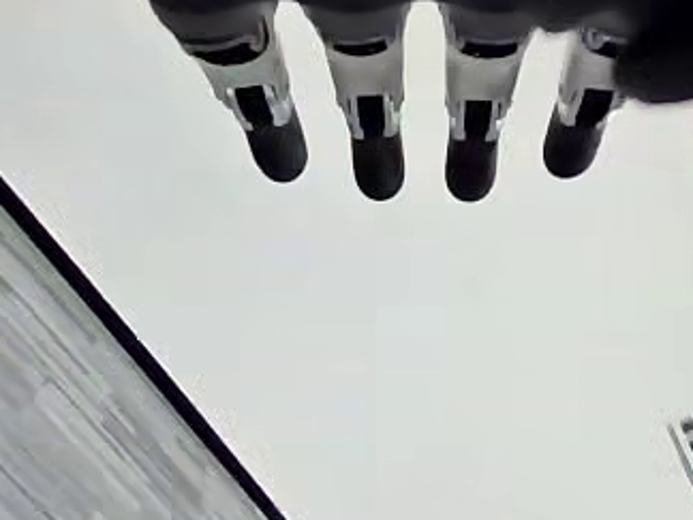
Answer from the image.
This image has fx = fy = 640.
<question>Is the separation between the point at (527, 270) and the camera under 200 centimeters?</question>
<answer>Yes.</answer>
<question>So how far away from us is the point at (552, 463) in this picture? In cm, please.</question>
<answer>114.1 centimeters.</answer>
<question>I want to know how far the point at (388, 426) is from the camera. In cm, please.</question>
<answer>110.5 centimeters.</answer>
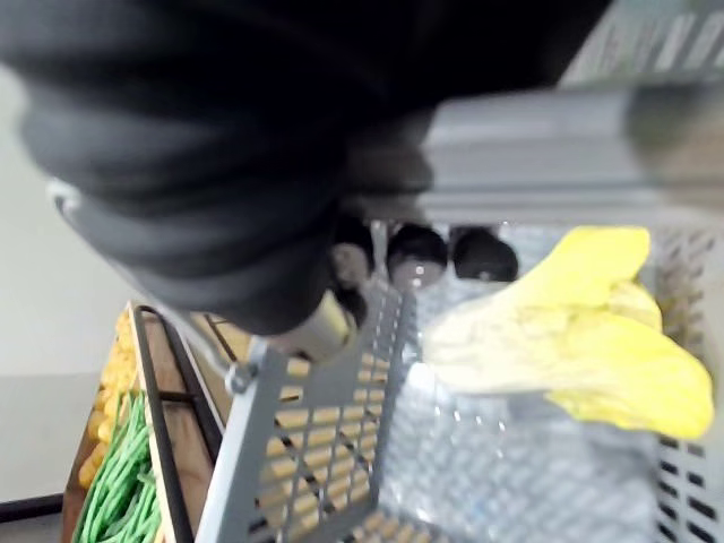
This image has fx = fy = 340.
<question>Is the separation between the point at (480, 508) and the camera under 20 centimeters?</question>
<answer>No.</answer>
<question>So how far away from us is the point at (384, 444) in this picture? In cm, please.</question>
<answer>30.4 centimeters.</answer>
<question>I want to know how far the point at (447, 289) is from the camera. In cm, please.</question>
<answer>31.6 centimeters.</answer>
